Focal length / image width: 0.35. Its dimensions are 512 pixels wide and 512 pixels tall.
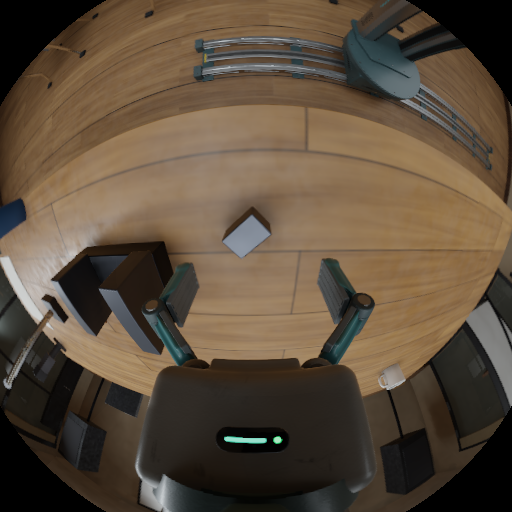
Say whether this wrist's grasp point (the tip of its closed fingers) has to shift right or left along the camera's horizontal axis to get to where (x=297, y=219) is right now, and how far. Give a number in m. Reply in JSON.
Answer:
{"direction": "right", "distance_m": 0.046}

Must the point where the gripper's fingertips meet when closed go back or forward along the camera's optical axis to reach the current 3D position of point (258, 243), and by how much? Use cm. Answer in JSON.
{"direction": "forward", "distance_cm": 4.5}

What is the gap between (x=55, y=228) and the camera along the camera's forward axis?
0.19 m

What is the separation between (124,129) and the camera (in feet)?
2.13

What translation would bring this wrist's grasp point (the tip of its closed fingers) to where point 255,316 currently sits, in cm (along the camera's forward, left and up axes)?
(14.7, 0.2, -8.6)

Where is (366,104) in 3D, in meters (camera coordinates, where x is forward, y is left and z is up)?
(0.587, -0.601, 0.824)

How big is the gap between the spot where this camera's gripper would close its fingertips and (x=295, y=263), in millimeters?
106

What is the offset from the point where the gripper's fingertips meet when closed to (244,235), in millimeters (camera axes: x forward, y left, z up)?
(40, 12, 33)

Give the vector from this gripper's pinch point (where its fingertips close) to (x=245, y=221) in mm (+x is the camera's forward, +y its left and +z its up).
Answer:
(33, 11, 46)

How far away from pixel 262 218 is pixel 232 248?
4.5cm

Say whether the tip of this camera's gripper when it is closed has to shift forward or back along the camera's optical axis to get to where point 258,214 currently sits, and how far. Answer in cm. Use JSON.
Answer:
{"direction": "forward", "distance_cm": 4.7}

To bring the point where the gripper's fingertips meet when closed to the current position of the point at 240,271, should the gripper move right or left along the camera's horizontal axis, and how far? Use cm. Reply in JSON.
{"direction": "left", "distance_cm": 2.2}

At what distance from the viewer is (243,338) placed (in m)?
0.32

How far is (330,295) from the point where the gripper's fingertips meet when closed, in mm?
56

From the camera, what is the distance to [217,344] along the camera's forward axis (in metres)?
0.33

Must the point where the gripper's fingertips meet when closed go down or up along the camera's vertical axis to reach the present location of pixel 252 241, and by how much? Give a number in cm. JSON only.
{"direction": "up", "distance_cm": 2.8}

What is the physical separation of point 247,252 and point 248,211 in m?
0.04

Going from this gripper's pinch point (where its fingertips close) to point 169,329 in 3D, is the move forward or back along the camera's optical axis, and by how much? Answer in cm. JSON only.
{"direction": "back", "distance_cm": 5.9}

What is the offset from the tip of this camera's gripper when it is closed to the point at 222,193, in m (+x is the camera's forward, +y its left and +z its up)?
(0.047, 0.037, 0.081)

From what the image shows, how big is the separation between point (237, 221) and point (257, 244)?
1.32 inches
